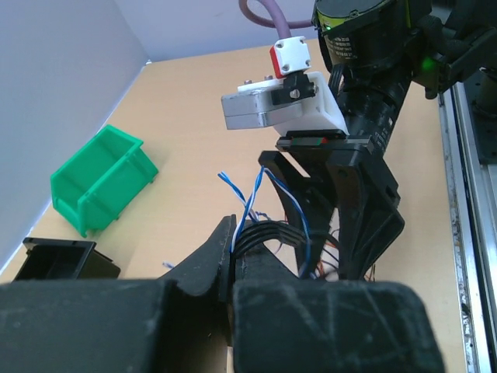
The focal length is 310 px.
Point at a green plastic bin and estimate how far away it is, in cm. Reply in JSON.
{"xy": [95, 184], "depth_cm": 47.9}
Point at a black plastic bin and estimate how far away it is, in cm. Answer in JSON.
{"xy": [54, 259], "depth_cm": 50.1}
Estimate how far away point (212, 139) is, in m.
0.58
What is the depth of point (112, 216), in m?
0.52
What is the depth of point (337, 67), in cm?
22.7
